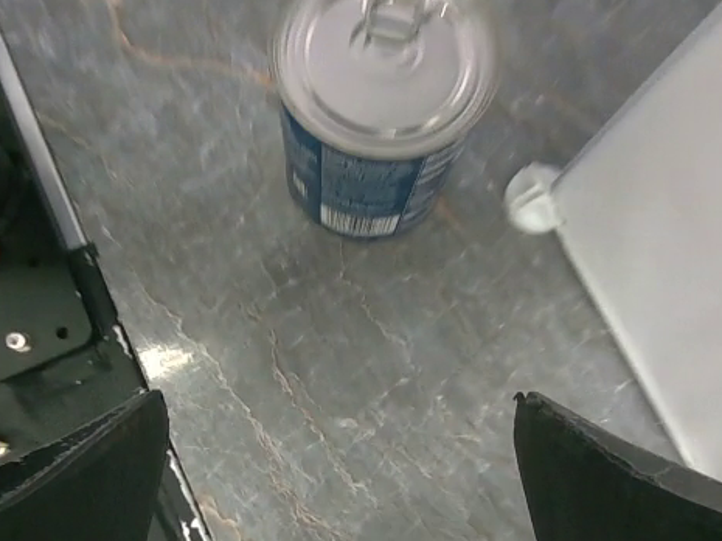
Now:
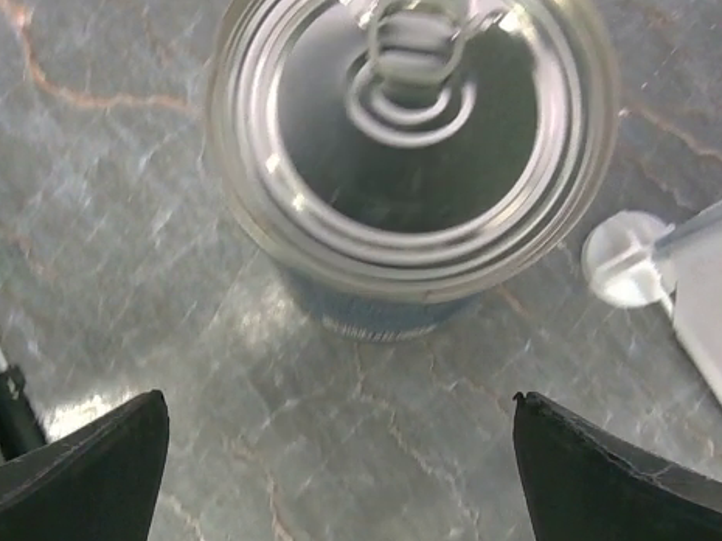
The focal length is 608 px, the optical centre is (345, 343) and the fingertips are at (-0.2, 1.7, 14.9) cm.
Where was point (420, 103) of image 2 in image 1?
[392, 53]
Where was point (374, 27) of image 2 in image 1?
[369, 7]
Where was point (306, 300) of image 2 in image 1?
[309, 205]
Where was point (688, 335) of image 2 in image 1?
[573, 253]
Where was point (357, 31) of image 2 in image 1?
[359, 10]
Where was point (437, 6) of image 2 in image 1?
out of view
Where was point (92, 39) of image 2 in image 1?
[164, 17]
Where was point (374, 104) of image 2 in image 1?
[366, 53]
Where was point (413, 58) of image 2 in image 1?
[391, 25]
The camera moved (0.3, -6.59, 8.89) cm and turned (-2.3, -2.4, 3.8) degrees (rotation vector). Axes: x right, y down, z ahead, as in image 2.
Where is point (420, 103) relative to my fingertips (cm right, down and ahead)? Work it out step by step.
In image 1: (392, 53)
Lens distortion: small
Without the rotation = (392, 53) rotated by (2.3, 2.4, -3.8) degrees = (398, 18)
Disparity in y = 18 - 103 = -85 px
Pixels from centre = 18 - 343 = -325 px
Depth = (focal length × move down - pixels from centre × move ahead) / disparity = (608 × (-6.59) - (-325) × 8.89) / (-85) = (-4006.72 - (-2889.25)) / (-85) = -1117.47 / (-85) = 13.1 cm
Right of the camera = (x - centre x) × depth / focal length = (420 - 345) × 13.1 / 608 = 1.6 cm
Down from the camera = (y - centre y) × depth / focal length = (103 - 343) × 13.1 / 608 = -5.2 cm
Offset = (right, down, depth) - fingertips = (1.6, -5.2, 13.1) - (-0.2, 1.7, 14.9) = (1.8, -6.9, -1.8) cm
Between the fingers? no
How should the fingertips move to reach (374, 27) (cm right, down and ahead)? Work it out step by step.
In image 1: (369, 7)
Lens distortion: small
Without the rotation = (369, 7) rotated by (2.3, 2.4, -3.8) degrees = (372, -28)
Disparity in y = -28 - 27 = -55 px
Pixels from centre = -28 - 343 = -371 px
Depth = (focal length × move down - pixels from centre × move ahead) / disparity = (608 × (-6.59) - (-371) × 8.89) / (-55) = (-4006.72 - (-3298.19)) / (-55) = -708.53 / (-55) = 12.9 cm
Right of the camera = (x - centre x) × depth / focal length = (374 - 345) × 12.9 / 608 = 0.6 cm
Down from the camera = (y - centre y) × depth / focal length = (27 - 343) × 12.9 / 608 = -6.7 cm
Offset = (right, down, depth) - fingertips = (0.6, -6.7, 12.9) - (-0.2, 1.7, 14.9) = (0.8, -8.4, -2.0) cm
Between the fingers? no
